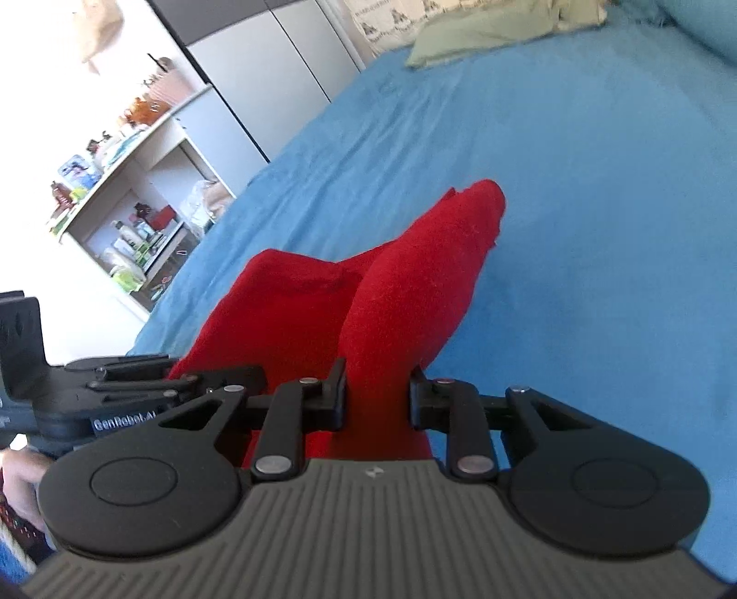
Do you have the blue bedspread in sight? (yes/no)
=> yes
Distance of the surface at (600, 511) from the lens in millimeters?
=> 39
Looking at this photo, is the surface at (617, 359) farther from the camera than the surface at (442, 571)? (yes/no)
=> yes
